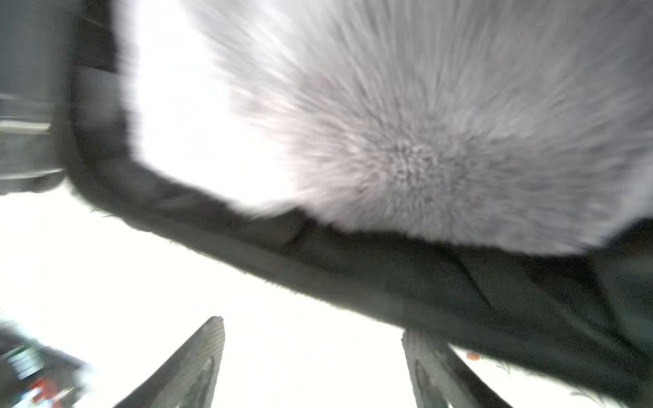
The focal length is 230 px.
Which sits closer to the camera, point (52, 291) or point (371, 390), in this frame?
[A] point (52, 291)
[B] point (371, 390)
[B] point (371, 390)
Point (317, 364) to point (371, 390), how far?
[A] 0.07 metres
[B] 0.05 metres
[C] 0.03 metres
[B] 0.05 metres
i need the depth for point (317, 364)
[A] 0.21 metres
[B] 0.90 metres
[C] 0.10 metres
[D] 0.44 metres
[A] 0.21 metres
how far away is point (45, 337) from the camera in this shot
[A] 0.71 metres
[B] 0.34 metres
[B] 0.34 metres
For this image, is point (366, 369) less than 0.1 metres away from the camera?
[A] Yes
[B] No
[B] No
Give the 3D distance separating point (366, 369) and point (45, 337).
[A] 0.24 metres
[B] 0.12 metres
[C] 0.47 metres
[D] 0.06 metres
[C] 0.47 metres
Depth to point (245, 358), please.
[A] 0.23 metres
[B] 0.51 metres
[A] 0.23 metres
